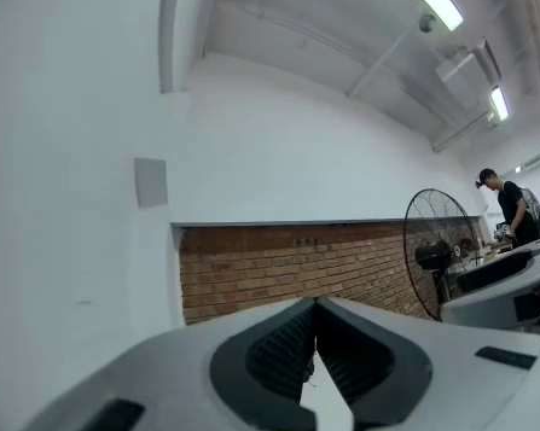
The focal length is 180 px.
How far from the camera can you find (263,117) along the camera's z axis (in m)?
1.336

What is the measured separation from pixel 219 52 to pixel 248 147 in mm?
1266

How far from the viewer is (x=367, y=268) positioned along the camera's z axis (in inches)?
51.69

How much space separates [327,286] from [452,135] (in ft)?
12.962

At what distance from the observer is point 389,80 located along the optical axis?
1.672 m

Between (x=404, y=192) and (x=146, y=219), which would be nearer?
(x=146, y=219)

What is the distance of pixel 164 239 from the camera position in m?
0.826

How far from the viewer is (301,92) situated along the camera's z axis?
1.631m

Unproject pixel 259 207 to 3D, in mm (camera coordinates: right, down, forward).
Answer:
(-65, -49, 1078)

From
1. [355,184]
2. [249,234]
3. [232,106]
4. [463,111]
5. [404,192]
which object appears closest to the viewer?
[249,234]

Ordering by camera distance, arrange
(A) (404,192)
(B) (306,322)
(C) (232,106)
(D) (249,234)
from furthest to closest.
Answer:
(A) (404,192)
(C) (232,106)
(D) (249,234)
(B) (306,322)

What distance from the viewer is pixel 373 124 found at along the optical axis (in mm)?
1897

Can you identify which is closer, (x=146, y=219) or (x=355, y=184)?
(x=146, y=219)

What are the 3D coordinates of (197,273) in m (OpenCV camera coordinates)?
(-0.410, 0.319, 1.002)

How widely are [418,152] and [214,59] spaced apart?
3016mm

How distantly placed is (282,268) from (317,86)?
1.998m

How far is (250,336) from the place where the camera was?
0.071 metres

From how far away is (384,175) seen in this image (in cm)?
158.5

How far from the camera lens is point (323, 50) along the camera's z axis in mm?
1447

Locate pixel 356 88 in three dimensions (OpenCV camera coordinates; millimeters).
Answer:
(1016, -1616, 1809)

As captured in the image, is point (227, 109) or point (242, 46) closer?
point (227, 109)

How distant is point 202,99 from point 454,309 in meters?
1.603

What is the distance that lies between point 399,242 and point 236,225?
5.130 ft
